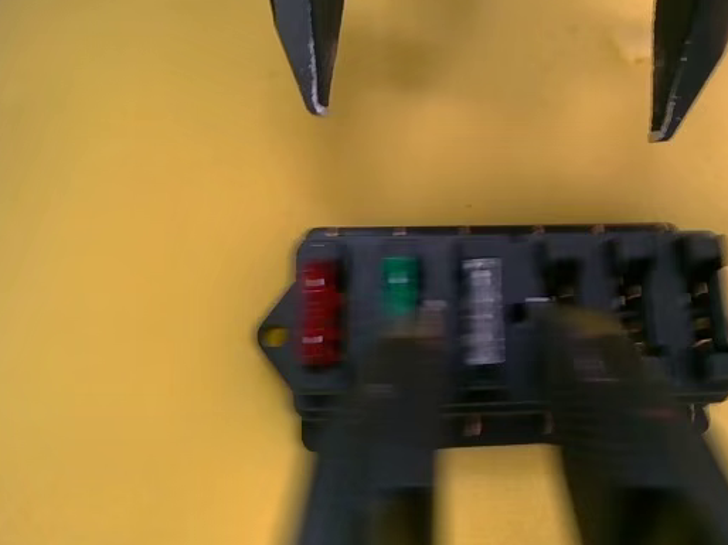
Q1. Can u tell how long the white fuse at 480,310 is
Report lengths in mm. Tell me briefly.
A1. That's around 21 mm.

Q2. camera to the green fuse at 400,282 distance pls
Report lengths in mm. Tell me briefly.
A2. About 110 mm.

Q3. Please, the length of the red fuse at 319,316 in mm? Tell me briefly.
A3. 20 mm.

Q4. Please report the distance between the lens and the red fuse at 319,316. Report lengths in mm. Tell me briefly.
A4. It's roughly 108 mm from the lens.

